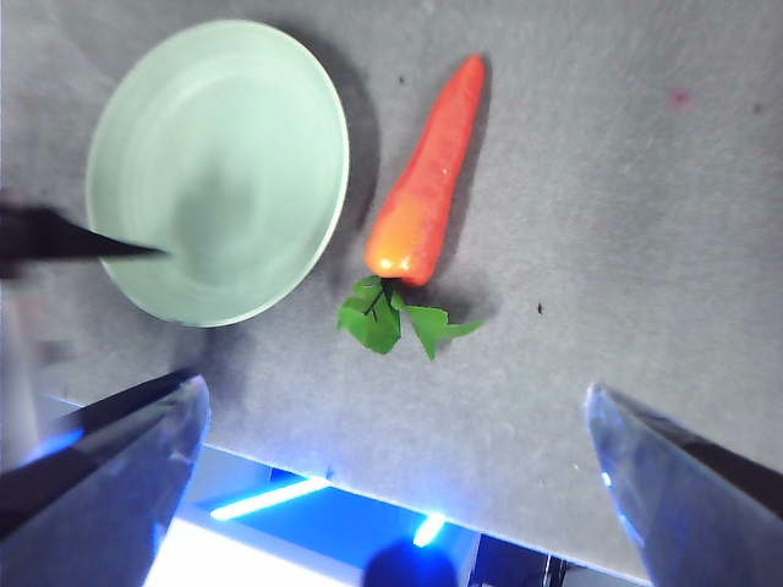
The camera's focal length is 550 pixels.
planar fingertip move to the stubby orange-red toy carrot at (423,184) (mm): right: 13, then up: 17
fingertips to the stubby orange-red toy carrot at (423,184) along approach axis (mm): 195
